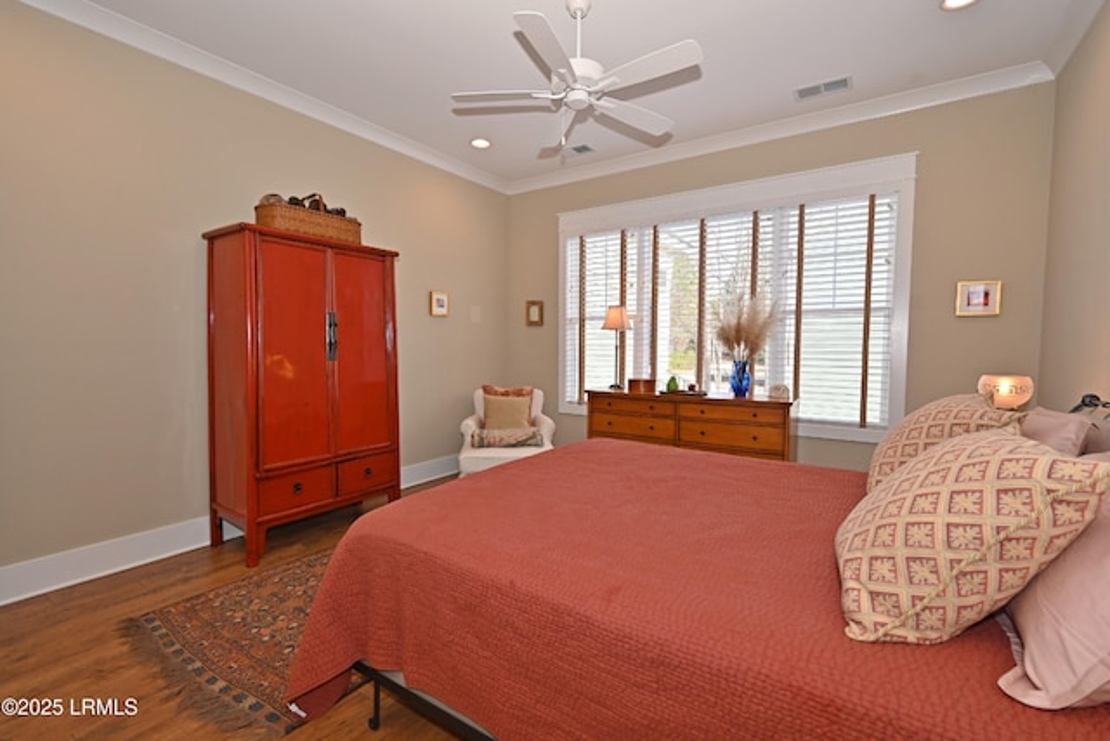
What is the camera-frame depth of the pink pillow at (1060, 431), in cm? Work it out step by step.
Opposite edges: (1021, 420), (1086, 438)
True size across the view ≈ 18.6 cm
Size in pixels = √((1086 - 1021)² + (438 - 420)²) = 67 px
Focal length ≈ 510 px
Distance = focal length × true size / size in pixels = 510 × 18.6 / 67 = 141.6 cm
